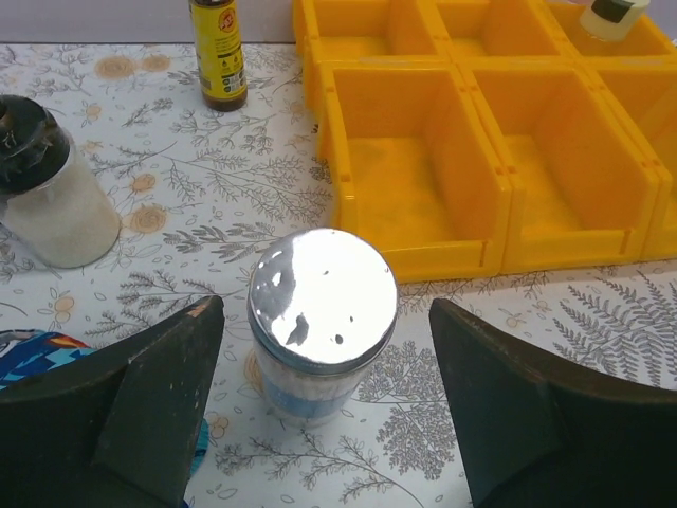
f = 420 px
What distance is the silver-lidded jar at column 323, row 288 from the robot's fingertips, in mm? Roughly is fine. around 9 mm
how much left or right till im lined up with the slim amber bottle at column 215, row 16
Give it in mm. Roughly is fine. 93 mm to the left
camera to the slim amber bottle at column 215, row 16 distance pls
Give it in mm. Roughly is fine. around 329 mm
